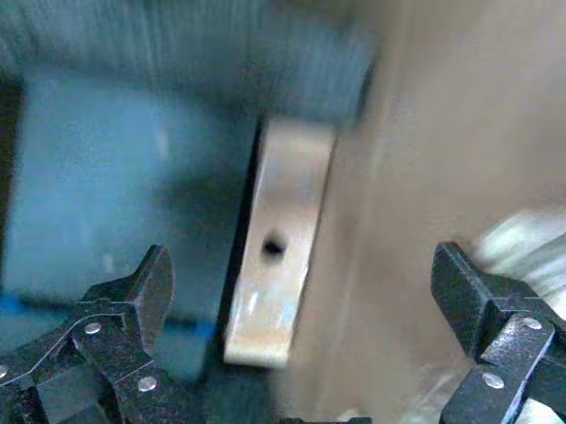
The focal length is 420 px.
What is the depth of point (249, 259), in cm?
31.3
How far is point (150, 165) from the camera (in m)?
0.293
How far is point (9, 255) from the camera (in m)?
0.289
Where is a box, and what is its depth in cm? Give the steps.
Position in the image: (274, 295)
Edge pixels: (246, 238), (310, 251)
Size in pixels = sqrt((310 - 246)^2 + (251 - 238)^2) = 65 px
Actual size: about 5.0 cm
Distance = focal length * actual size / size in pixels = 420 * 5.0 / 65 = 32.3 cm
